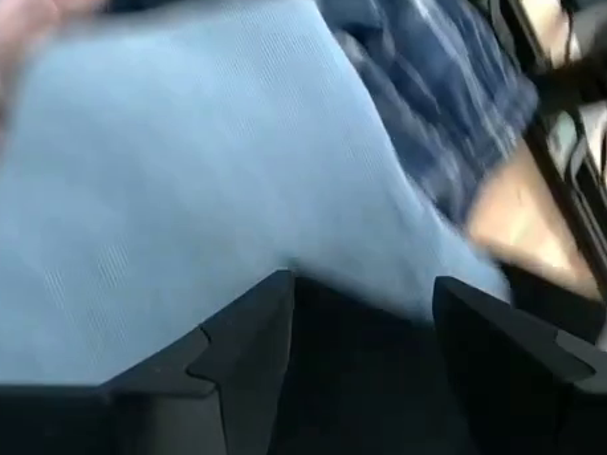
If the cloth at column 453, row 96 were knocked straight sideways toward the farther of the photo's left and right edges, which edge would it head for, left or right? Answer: left
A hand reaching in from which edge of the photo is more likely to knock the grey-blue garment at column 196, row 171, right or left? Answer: left
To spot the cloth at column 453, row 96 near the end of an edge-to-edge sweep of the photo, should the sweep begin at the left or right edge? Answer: left
